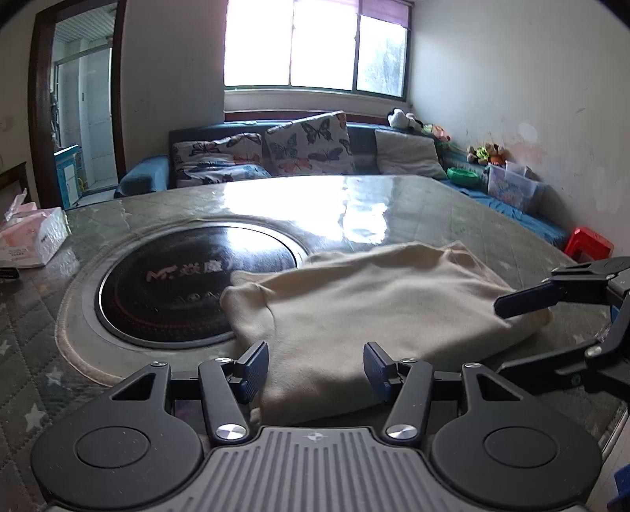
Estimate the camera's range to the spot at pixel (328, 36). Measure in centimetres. 225.4 cm.
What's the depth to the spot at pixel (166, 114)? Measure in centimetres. 163.6 cm.
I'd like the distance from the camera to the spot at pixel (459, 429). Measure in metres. 0.055 m.
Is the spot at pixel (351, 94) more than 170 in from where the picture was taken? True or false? False.
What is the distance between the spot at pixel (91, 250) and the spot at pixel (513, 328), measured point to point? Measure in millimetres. 508 mm.
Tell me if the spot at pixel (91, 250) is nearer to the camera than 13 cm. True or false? False.
